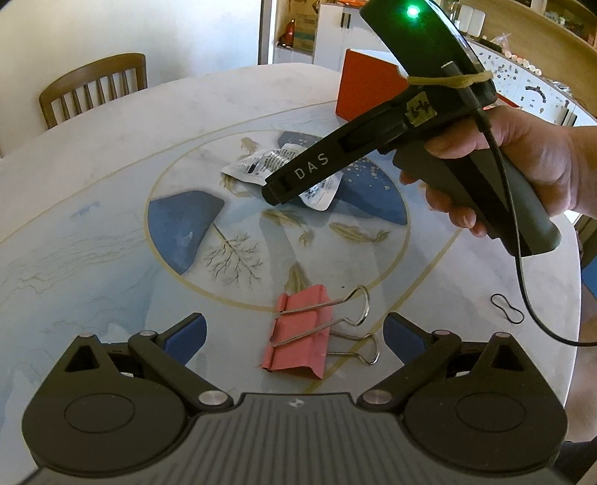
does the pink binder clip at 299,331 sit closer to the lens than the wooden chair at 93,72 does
Yes
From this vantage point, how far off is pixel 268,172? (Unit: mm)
It's 252 millimetres away.
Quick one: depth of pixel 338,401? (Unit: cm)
Roughly 5.9 centimetres.
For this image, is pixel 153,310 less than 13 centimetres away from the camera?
No
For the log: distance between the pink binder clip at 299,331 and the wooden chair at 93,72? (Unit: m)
That's roughly 1.164 metres.
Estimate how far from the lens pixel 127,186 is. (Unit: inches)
Maybe 9.7 inches.
